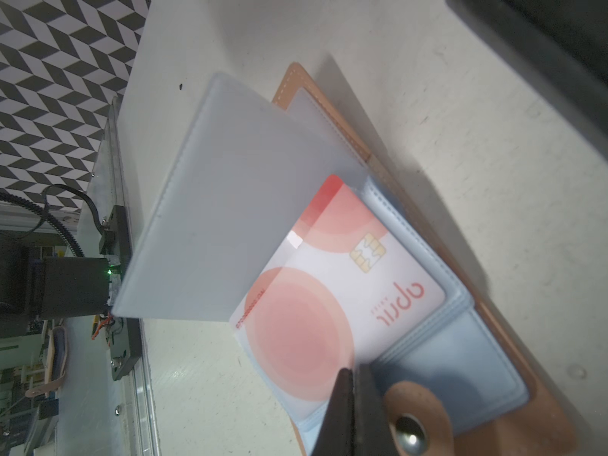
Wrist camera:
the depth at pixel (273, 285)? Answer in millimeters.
115 mm

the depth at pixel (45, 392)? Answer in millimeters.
524 mm

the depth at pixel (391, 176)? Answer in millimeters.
97 mm

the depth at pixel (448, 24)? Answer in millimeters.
88 mm

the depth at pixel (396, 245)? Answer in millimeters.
81 mm

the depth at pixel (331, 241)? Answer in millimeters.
96 mm

